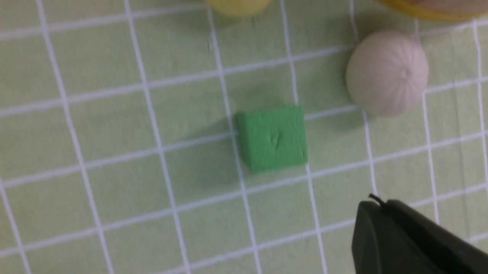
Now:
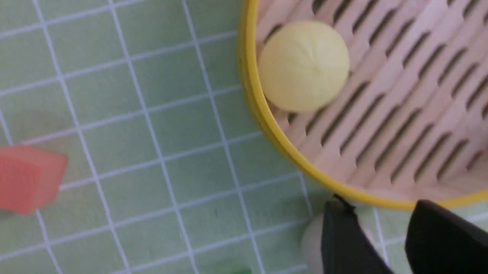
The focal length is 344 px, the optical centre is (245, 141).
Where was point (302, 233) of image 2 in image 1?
[345, 61]
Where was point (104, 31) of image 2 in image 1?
out of view
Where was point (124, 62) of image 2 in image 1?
out of view
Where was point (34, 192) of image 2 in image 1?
out of view
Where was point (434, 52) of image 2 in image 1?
out of view
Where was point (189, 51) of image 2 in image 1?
out of view
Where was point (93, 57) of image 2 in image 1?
out of view
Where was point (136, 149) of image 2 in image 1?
out of view
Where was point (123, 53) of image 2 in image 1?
out of view
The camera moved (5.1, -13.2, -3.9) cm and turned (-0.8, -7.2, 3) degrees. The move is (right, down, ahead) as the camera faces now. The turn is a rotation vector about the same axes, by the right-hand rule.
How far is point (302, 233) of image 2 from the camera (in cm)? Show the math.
Same point in image 1: (345, 61)
Lens distortion: small
With the camera's turn undone = (345, 61) rotated by (0.8, 7.2, -3) degrees = (390, 46)
Disparity in y = 46 - 233 = -187 px
Pixels from centre = 46 - 141 = -95 px
Depth = (focal length * move down - pixels from centre * move ahead) / disparity = (344 * (-13.2) - (-95) * (-3.9)) / (-187) = (-4540.8 - 370.5) / (-187) = -4911.3 / (-187) = 26.3 cm
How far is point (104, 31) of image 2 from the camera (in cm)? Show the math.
Same point in image 1: out of view, so can't triangulate
Depth by eye ≈ 23.7 cm
